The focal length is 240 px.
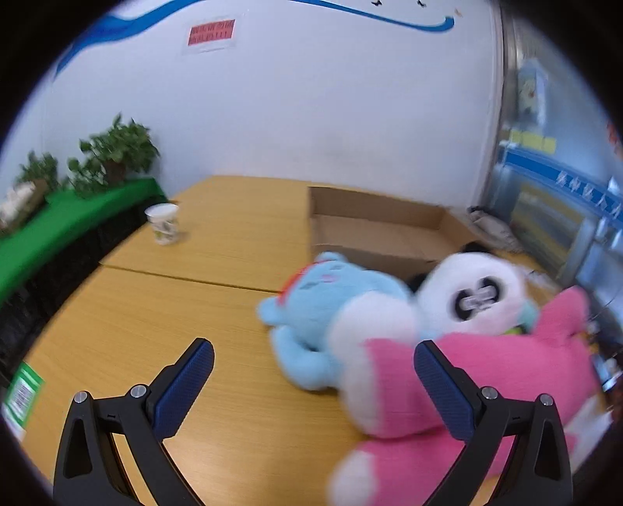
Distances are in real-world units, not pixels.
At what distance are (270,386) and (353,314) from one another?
11.5 centimetres

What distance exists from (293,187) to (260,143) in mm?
293

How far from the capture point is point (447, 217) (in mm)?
639

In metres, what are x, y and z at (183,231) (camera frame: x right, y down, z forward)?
(-0.296, -0.081, 0.487)

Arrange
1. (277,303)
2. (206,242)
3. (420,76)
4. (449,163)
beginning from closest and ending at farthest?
(277,303) < (206,242) < (420,76) < (449,163)

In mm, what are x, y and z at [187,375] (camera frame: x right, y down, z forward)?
(-50, 44, 79)

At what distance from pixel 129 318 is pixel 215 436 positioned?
0.208m

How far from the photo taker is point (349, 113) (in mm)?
836

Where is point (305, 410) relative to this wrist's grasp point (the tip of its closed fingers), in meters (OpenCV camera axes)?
(-0.007, 0.108, 0.075)

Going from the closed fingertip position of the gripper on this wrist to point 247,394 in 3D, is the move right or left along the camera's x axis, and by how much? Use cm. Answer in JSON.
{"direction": "left", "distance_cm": 6.6}

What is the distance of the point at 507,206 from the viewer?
85.0cm

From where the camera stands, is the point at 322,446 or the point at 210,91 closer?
the point at 322,446

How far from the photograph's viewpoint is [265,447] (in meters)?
0.166

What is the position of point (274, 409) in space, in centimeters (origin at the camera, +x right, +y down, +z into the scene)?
(-3.7, 14.1, 20.2)

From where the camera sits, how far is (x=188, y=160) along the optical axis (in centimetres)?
99.2

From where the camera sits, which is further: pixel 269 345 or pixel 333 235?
pixel 333 235

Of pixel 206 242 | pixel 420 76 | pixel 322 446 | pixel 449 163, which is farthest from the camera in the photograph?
pixel 449 163

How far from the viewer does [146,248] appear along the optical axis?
40.3cm

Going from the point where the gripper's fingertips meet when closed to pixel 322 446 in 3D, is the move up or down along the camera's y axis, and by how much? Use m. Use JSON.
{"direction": "down", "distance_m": 0.131}

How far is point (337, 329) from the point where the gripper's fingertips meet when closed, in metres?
0.092

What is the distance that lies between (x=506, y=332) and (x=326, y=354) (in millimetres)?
226

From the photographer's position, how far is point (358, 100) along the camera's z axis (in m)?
0.799

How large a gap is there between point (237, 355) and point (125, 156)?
1148 mm

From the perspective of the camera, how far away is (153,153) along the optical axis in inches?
34.49

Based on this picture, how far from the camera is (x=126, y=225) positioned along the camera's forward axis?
873 millimetres

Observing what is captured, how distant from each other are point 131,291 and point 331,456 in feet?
1.182

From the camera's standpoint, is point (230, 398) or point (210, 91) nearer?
point (230, 398)
